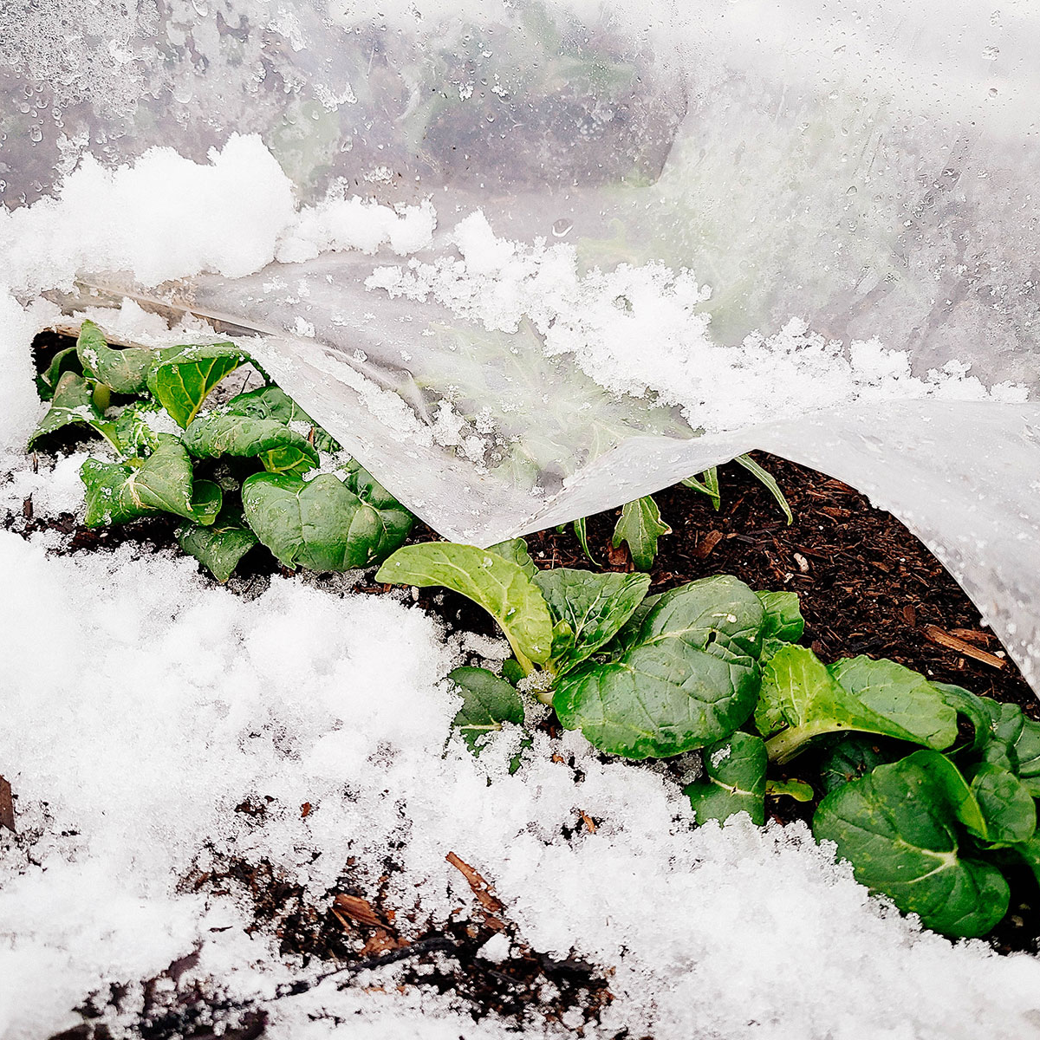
distance camera the green leaf located at (x=672, y=674)
41.0 cm

Let me know the depth of the wood chip located at (x=962, y=646).
49.4 cm

What depth would a depth sensor at the camera report for the large green leaf located at (x=912, y=849)?
38.9 cm

